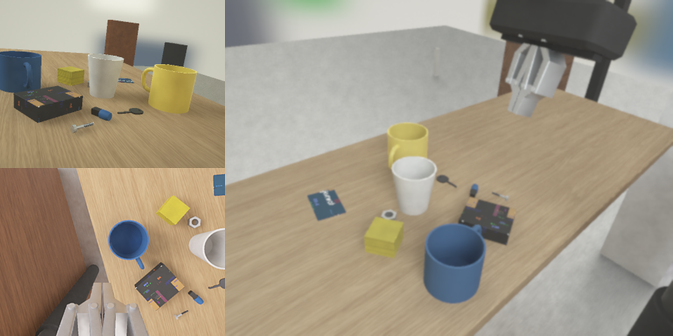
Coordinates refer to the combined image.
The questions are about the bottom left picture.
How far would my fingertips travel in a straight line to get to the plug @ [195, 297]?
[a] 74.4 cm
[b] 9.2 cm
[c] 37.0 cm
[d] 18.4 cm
[c]
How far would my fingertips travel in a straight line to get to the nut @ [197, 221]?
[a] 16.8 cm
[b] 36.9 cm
[b]
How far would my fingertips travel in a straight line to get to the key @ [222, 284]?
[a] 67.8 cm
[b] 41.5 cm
[b]
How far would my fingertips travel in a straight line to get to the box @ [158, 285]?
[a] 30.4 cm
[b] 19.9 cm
[a]
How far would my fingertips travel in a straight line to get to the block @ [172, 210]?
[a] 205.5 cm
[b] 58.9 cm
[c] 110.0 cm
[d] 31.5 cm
[d]
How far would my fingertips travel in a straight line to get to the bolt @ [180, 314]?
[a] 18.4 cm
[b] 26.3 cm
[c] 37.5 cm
[c]
